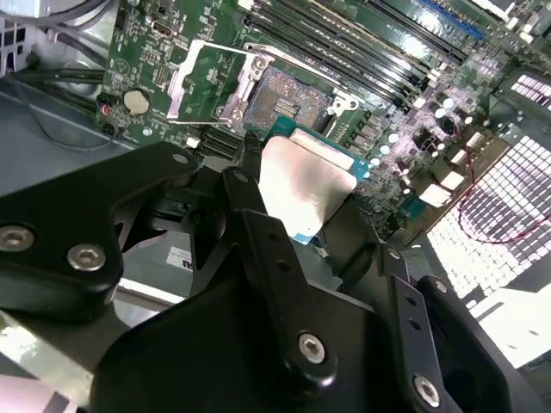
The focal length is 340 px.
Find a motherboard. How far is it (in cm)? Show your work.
Position in the image: (393, 79)
Edge pixels: (99, 122), (489, 122)
Apparent span = 489 - 99 = 390 px
True span ≈ 32.8 cm
Depth = focal length * true span / apparent span = 340 * 32.8 / 390 = 28.6 cm
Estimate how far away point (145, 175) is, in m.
0.09
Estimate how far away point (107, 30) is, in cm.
26.6
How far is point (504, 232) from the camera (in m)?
0.24
